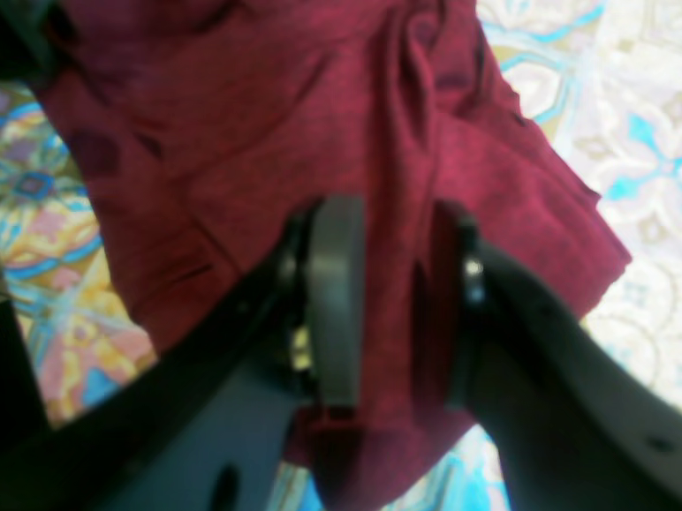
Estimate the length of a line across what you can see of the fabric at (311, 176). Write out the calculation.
Actual size ≈ 18.9 cm
Edge pixels: (114, 284), (499, 73)
Size in pixels = √((499 − 114)² + (284 − 73)²) = 439 px
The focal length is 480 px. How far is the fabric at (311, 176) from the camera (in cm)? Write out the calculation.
Distance = focal length × actual size ÷ size in pixels = 480 × 18.9 ÷ 439 = 20.7 cm
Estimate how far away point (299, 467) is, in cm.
18.5
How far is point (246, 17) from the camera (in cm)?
22.1
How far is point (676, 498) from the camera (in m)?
0.05
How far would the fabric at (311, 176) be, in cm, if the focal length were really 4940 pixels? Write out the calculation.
Distance = focal length × actual size ÷ size in pixels = 4940 × 18.9 ÷ 439 = 212.7 cm
